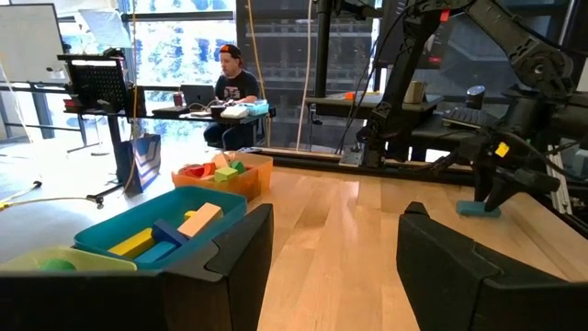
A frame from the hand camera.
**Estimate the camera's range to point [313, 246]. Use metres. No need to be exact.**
I'd say 0.44 metres.

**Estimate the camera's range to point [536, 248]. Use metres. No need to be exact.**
I'd say 0.45 metres.

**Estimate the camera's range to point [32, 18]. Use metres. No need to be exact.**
I'd say 3.35 metres.

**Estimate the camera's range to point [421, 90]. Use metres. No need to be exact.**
I'd say 1.06 metres.

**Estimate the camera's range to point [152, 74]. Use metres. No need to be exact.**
I'd say 3.65 metres.

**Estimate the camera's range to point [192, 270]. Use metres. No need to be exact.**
I'd say 0.06 metres.

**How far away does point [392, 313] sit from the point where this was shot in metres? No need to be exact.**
Somewhere near 0.32 metres.

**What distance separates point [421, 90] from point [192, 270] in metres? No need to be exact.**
I'd say 1.14 metres.

